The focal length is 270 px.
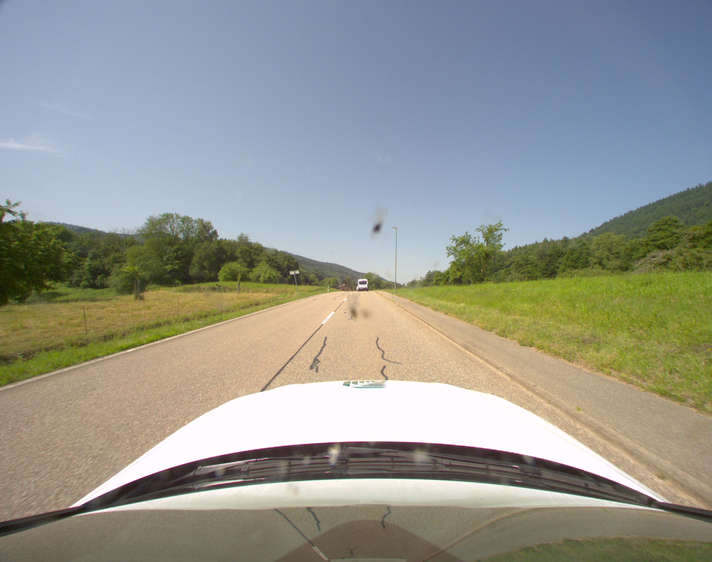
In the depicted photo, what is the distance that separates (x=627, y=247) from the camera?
5790 centimetres

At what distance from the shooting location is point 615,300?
6274 mm

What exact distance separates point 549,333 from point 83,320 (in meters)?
13.8

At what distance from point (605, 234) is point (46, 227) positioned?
93.0 m

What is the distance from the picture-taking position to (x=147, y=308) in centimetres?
1277

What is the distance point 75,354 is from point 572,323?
34.7 ft

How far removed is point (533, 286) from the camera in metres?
12.1

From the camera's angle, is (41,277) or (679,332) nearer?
(679,332)

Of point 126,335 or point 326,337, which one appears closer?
point 326,337

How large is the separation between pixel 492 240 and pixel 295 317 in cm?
2224

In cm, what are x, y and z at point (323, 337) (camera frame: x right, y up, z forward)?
(-102, -157, 723)

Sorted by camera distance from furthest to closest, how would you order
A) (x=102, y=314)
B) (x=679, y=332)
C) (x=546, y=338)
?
1. (x=102, y=314)
2. (x=546, y=338)
3. (x=679, y=332)

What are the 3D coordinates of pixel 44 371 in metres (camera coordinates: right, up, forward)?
(-5.48, -1.57, 4.61)

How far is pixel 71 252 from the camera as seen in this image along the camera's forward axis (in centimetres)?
1910

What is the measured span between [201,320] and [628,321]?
13.1 m

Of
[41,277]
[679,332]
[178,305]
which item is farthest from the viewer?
[41,277]

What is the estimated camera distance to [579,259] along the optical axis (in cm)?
6520

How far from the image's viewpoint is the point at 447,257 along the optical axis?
28.7 metres

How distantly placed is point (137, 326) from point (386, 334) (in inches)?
340

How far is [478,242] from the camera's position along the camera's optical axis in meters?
25.8

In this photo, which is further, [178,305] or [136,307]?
[178,305]

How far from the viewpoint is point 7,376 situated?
13.9 feet

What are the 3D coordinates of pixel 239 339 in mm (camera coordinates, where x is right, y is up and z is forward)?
(-3243, -1596, 7140)
